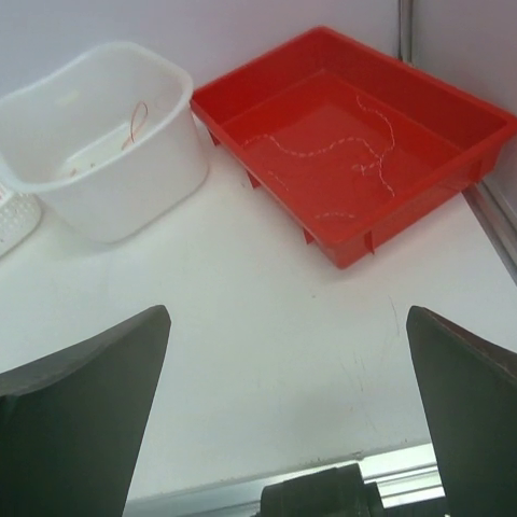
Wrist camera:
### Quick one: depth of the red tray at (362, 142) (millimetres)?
It's 654 millimetres away.

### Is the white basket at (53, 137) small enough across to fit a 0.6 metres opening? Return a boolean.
true

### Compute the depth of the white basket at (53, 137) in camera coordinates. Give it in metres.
The camera is 0.761 metres from the white basket at (53, 137).

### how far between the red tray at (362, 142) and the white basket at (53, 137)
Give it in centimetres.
I'd say 55.6 centimetres.

